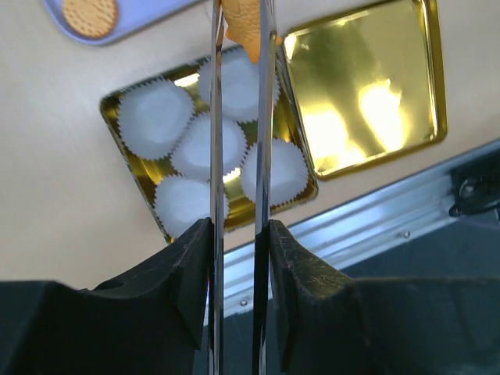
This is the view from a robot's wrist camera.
Q: Is the orange cookie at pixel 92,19 right of the claw? Format: JSON
A: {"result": false}
Q: Would the gripper be moving toward the gold square metal tin at pixel 365,66 if it traveled left? Format: JSON
A: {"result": false}
